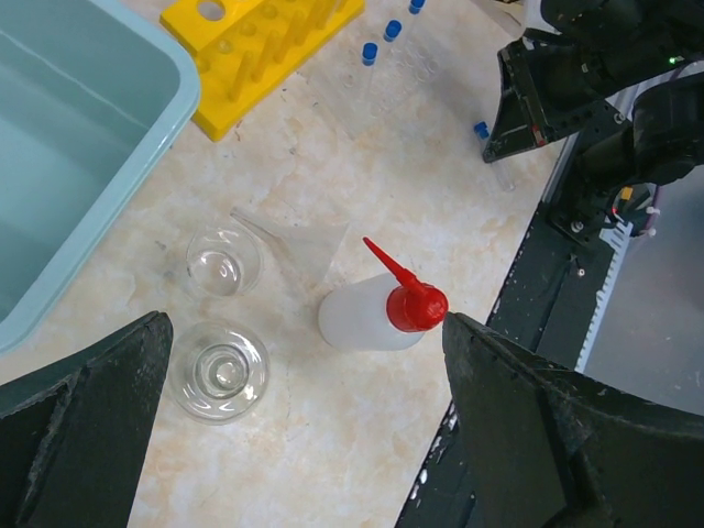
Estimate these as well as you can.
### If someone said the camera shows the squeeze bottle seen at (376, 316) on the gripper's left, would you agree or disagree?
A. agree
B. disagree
B

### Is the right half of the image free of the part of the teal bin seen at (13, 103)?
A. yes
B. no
A

